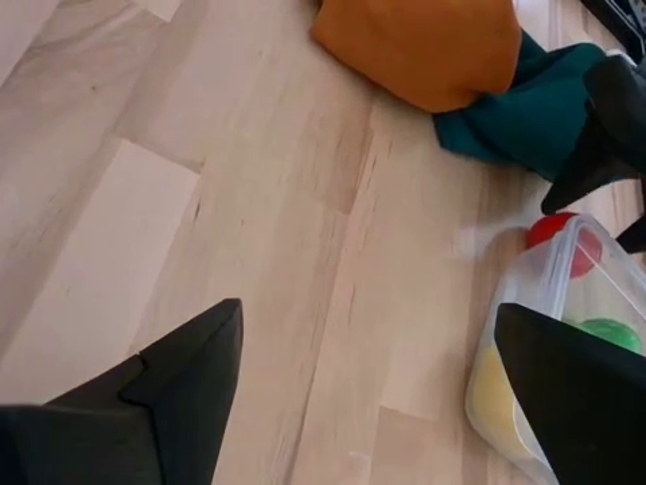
Input: Which side of the photo is the teal cloth near (520,127) on, left or right?
Output: right
Input: If the gripper moved right, as seen from its wrist camera, would that carry it toward the red tomato near (591,248)?
Output: yes
